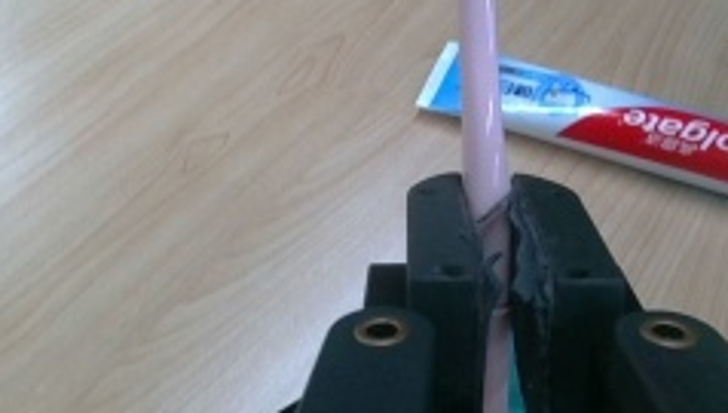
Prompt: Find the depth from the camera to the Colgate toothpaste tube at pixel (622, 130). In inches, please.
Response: The depth is 13.2 inches.

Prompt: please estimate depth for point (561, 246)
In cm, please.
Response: Close to 8.9 centimeters.

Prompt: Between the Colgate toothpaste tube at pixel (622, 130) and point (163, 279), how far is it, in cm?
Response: That's roughly 23.8 centimeters.

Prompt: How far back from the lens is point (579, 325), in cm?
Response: That's 8.0 centimeters.

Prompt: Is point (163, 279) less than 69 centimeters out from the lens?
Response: yes

